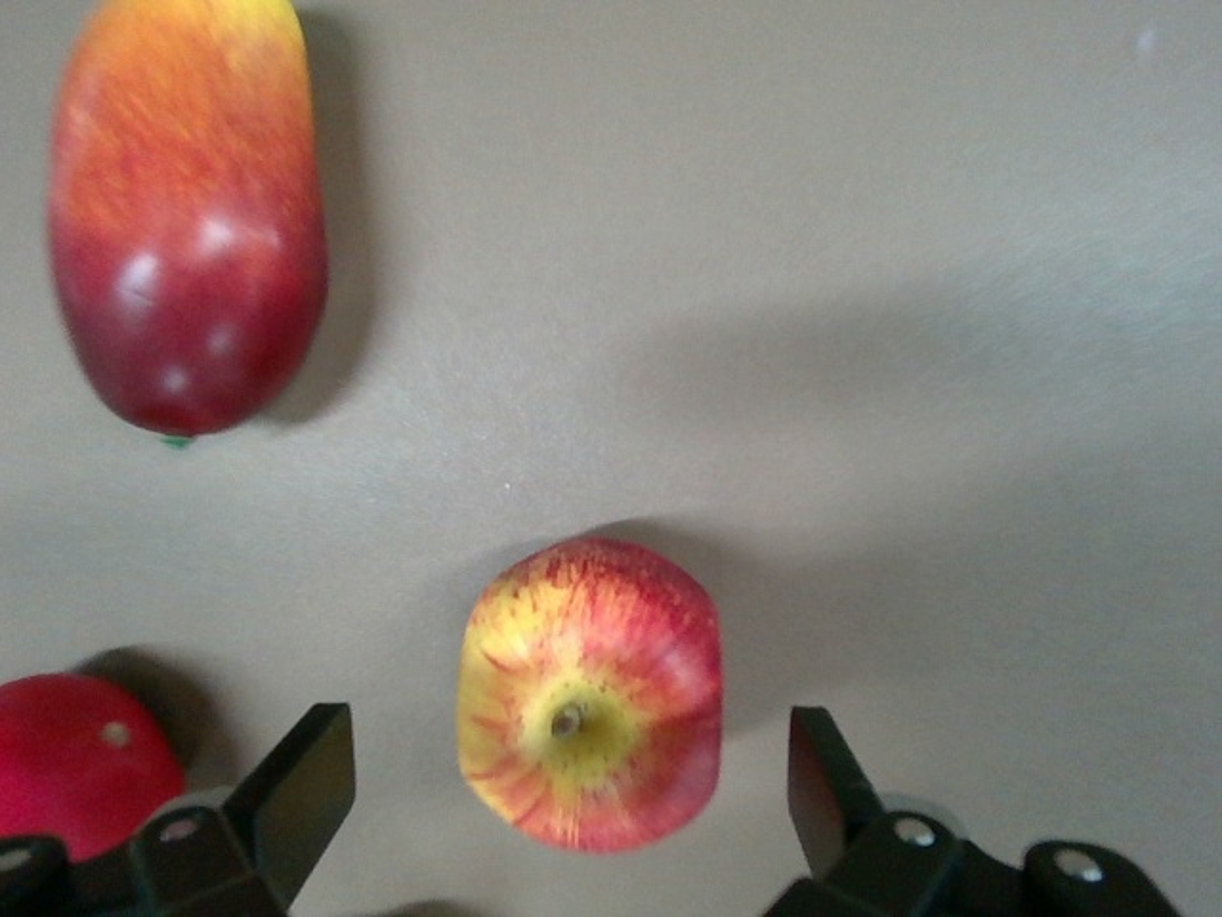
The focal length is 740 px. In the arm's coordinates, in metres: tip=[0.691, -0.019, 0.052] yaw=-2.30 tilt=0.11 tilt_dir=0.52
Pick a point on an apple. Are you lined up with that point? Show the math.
Apple: at (589, 694)
Where the gripper would land: (570, 746)
Error right in the picture ~ 0.004 m
Error up in the picture ~ 0.013 m
Picture right, in the arm's axes = (cos(yaw), sin(yaw)) = (cos(-2.30), sin(-2.30)) = (-0.666, -0.746)
Picture up, in the arm's axes = (-sin(yaw), cos(yaw)) = (0.746, -0.666)
Move = error right * picture right + error up * picture up = 0.004 * (-0.666, -0.746) + 0.013 * (0.746, -0.666) = (0.007, -0.012) m
Target = tip + move = (0.691, -0.019) + (0.007, -0.012) = (0.698, -0.031) m
Distance to move = sqrt(0.007**2 + (-0.012)**2) = 0.014 m
Lined up (within 0.02 m)? 0.014 < 0.02, so yes
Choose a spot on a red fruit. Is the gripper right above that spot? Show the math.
Red fruit: at (77, 767)
Where the gripper would land: (570, 746)
Error right in the picture ~ -0.136 m
Error up in the picture ~ -0.017 m
Picture right, in the arm's axes = (cos(yaw), sin(yaw)) = (cos(-2.30), sin(-2.30)) = (-0.666, -0.746)
Picture up, in the arm's axes = (-sin(yaw), cos(yaw)) = (0.746, -0.666)
Move = error right * picture right + error up * picture up = -0.136 * (-0.666, -0.746) + (-0.017) * (0.746, -0.666) = (0.078, 0.113) m
Target = tip + move = (0.691, -0.019) + (0.078, 0.113) = (0.769, 0.094) m
Distance to move = sqrt(0.078**2 + 0.113**2) = 0.137 m
Lined up (within 0.02 m)? 0.137 >= 0.02, so no
